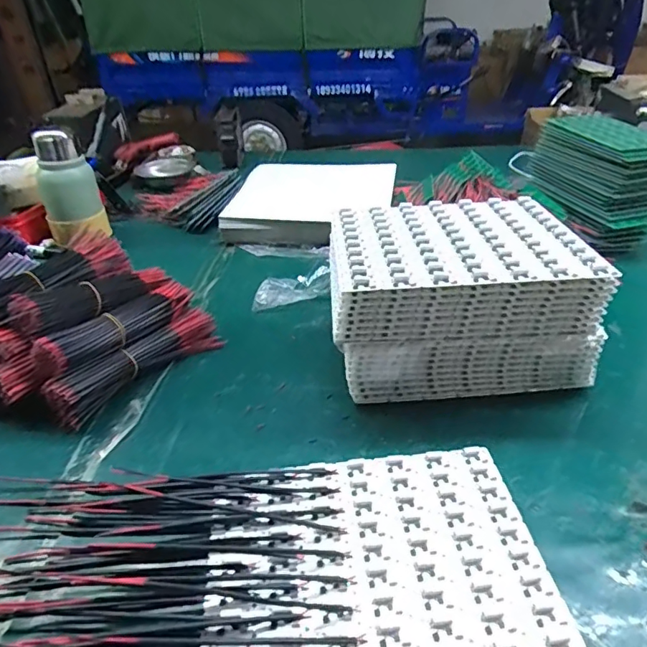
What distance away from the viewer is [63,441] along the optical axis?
0.490m

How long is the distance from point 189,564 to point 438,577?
0.182m

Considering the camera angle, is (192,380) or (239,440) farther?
(192,380)

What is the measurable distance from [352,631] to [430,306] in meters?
0.261

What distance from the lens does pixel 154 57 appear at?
236.4 centimetres

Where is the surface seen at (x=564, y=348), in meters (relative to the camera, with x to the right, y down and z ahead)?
(0.230, 0.024, 0.487)

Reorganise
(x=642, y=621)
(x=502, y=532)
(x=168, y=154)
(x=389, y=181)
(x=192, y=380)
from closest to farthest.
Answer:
(x=642, y=621) < (x=502, y=532) < (x=192, y=380) < (x=389, y=181) < (x=168, y=154)

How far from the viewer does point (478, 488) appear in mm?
426

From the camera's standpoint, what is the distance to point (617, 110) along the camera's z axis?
1060 mm

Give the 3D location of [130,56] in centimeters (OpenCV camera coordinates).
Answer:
(-84.8, -117.7, 223.9)

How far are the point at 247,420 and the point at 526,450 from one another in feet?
0.867

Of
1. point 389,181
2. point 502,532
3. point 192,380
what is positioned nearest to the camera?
point 502,532

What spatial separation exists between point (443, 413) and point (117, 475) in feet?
0.994

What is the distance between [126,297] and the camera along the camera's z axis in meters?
0.572

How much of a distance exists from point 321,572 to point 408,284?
0.240 meters

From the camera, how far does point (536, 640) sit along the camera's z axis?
326mm

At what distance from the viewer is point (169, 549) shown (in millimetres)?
385

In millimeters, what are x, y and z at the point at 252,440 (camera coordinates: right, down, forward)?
(-67, 111, 485)

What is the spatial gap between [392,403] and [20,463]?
1.161ft

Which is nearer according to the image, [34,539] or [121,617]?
[121,617]

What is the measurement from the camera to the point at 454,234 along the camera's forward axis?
519 mm

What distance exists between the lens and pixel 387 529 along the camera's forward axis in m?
0.397

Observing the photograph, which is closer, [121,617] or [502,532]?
[121,617]
